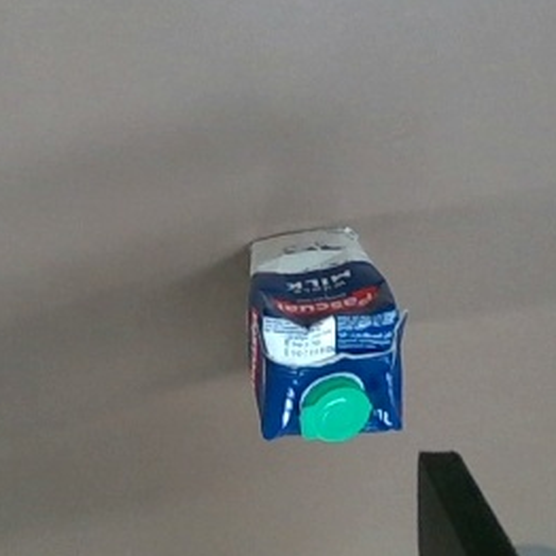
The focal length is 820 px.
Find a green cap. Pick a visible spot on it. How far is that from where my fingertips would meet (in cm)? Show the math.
Where the fingertips would meet: pixel (175, 468), depth ≈ 16.4 cm
Green cap: pixel (336, 408), depth ≈ 38.6 cm
Ahead = object depth - fingertip depth = 38.6 - 16.4 = 22.2 cm
Right of the fingertips ≈ 6.1 cm
Down from the fingertips ≈ 5.3 cm
Straight-line distance = sqrt(ahead^2 + right^2 + down^2) = sqrt(22.2^2 + 6.1^2 + 5.3^2) = 23.6 cm
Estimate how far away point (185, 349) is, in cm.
60.0
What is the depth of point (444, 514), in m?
0.13
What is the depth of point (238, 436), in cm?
61.1
